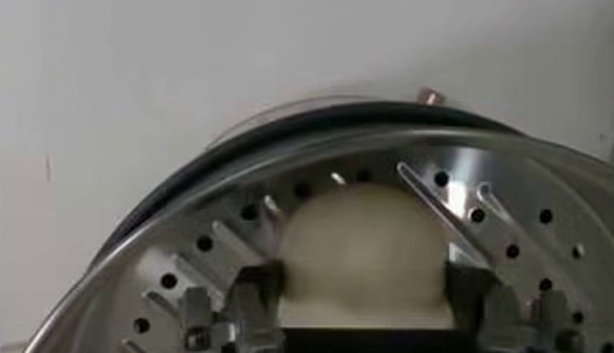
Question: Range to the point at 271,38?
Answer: 0.383 meters

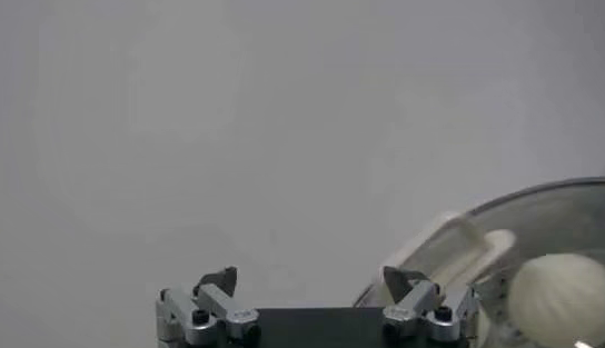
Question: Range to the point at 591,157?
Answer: 0.642 meters

